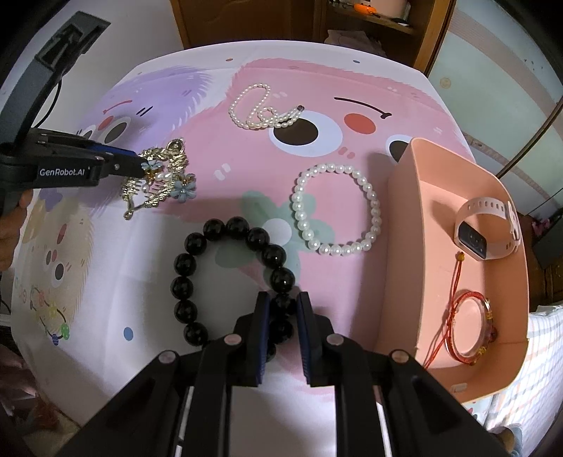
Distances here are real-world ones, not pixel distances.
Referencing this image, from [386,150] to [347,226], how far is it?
97 mm

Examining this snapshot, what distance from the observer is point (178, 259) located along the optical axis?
127 millimetres

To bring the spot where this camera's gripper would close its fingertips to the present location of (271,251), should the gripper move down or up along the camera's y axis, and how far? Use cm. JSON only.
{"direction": "up", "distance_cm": 3.1}

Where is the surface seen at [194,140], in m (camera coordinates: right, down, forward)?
(-0.085, -0.098, 0.179)

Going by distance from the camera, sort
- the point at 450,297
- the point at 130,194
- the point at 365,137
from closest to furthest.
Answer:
the point at 450,297 < the point at 130,194 < the point at 365,137

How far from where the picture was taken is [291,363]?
11.6cm

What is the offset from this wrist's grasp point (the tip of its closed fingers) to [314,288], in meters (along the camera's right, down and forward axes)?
(0.019, -0.008, 0.003)

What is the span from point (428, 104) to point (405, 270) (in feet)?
0.943

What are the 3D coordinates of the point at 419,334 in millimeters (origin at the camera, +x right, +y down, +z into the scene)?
(63, 42, 77)

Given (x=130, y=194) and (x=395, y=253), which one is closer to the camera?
(x=395, y=253)

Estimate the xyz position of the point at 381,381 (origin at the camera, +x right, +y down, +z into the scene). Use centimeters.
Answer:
(3.7, 5.1, 6.0)

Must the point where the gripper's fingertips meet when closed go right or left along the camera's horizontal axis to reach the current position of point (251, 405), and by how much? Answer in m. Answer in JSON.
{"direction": "left", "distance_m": 0.020}

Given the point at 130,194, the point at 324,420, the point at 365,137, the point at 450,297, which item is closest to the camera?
the point at 324,420

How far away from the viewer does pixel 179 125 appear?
0.189 metres

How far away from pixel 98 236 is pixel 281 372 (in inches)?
7.60

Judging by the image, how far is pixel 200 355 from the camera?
0.229 ft

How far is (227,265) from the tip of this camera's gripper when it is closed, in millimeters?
43

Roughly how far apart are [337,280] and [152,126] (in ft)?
0.840

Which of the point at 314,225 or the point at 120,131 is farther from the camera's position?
the point at 120,131

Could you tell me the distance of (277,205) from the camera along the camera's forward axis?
0.152 meters

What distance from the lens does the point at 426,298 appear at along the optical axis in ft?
0.412

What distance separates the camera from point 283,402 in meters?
0.107

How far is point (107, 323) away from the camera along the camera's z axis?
4.76 inches

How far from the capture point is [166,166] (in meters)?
0.161

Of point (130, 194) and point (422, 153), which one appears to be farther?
point (130, 194)

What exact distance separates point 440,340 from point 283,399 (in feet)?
0.387

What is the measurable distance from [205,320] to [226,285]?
2.7 cm
